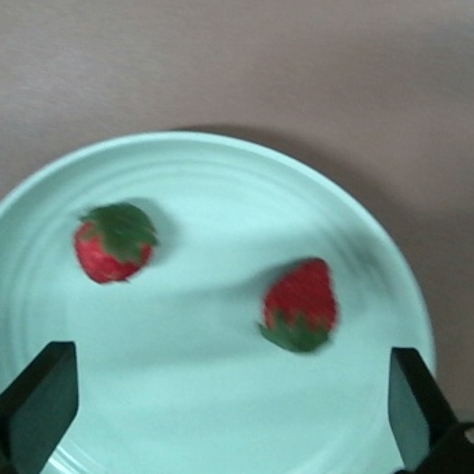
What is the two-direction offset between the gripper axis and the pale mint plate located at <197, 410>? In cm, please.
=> 2.2 cm to the left and 5.2 cm down
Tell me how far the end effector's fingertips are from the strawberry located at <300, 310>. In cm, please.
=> 4.7 cm
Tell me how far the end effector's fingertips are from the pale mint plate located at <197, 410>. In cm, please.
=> 9.4 cm
